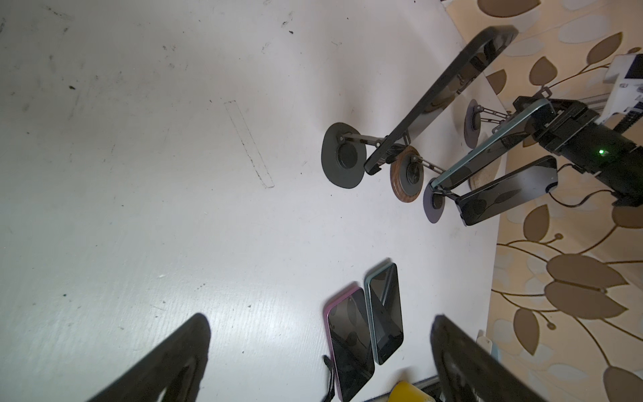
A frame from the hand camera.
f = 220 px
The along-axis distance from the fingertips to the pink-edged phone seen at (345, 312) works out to 14.6 cm.
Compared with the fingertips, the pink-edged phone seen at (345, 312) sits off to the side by 3.4 cm right.
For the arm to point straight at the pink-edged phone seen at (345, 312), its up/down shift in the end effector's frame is 17.7 cm down.
